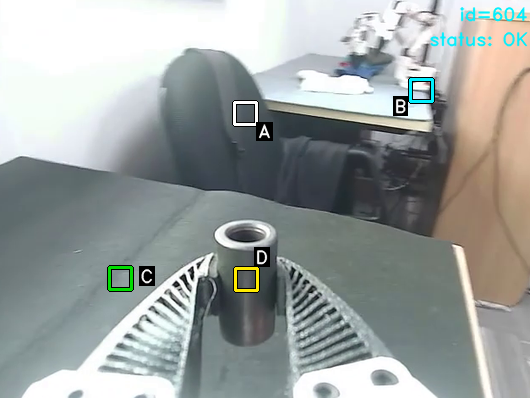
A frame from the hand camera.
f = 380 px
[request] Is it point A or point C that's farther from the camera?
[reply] point A
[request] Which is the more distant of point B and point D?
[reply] point B
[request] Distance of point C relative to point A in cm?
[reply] 37.8cm
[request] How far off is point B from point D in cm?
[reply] 103.7cm
